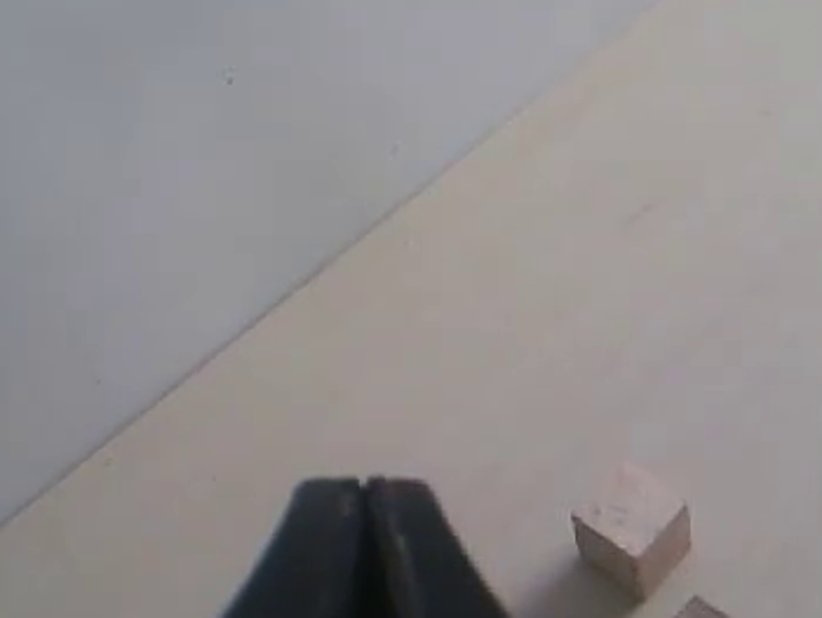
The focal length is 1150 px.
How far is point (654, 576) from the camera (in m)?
0.554
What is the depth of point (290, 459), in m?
0.673
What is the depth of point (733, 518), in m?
0.575
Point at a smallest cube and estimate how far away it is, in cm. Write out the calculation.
Pixel: (635, 532)
Edge pixels: (598, 568), (666, 490)
Apparent span = sqrt((666 - 598)^2 + (568 - 490)^2) = 103 px
Actual span ≈ 5.2 cm
Depth = focal length * actual span / apparent span = 1150 * 5.2 / 103 = 58.1 cm
